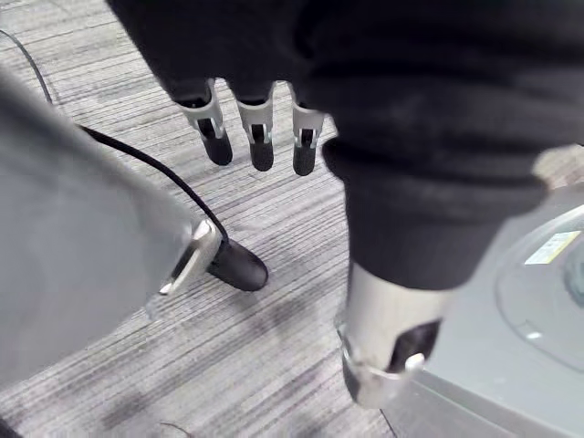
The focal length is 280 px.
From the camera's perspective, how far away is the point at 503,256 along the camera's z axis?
16.94 inches

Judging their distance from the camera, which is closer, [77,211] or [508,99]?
[508,99]

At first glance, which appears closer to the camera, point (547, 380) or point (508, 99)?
point (508, 99)

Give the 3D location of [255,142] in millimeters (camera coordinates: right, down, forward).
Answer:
(-29, -56, 183)

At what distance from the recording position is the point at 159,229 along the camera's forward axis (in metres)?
0.179

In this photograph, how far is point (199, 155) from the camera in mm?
504

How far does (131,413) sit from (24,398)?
0.147 meters

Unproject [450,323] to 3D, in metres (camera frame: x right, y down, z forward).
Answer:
(0.192, 0.121, 0.354)

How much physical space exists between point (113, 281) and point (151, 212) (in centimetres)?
4.4

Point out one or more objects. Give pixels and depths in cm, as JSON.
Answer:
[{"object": "small pale sticker", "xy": [550, 246], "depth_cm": 39.3}, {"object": "grey panel", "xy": [498, 365], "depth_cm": 26.4}]

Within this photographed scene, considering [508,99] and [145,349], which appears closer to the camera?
[508,99]

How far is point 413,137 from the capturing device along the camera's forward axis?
0.043 m

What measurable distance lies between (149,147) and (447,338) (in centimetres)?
53.6

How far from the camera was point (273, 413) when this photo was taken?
477 millimetres

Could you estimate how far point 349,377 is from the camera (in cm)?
8.4

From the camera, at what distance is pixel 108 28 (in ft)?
1.602

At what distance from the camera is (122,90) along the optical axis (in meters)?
0.482

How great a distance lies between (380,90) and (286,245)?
49.0cm
